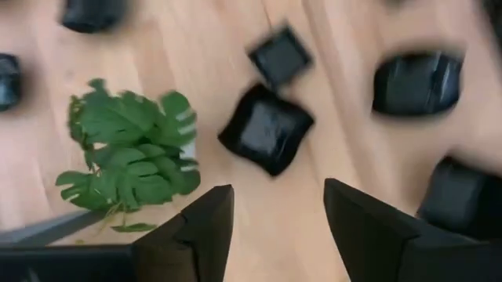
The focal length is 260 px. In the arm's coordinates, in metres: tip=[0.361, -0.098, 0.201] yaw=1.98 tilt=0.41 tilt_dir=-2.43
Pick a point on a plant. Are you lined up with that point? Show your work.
Plant: at (129, 153)
Where the gripper would land: (283, 167)
Offset right in the picture: about -0.120 m
Offset up in the picture: about 0.016 m
Picture right, in the arm's axes = (cos(yaw), sin(yaw)) = (cos(1.98), sin(1.98)) = (-0.398, 0.917)
Picture up, in the arm's axes = (-sin(yaw), cos(yaw)) = (-0.917, -0.398)
Move = offset right * picture right + offset up * picture up = -0.120 * (-0.398, 0.917) + 0.016 * (-0.917, -0.398) = (0.033, -0.116) m
Target = tip + move = (0.361, -0.098) + (0.033, -0.116) = (0.394, -0.214) m
Distance to move = sqrt(0.033^2 + (-0.116)^2) = 0.121 m
Lined up (within 0.02 m)? 0.121 >= 0.02, so no
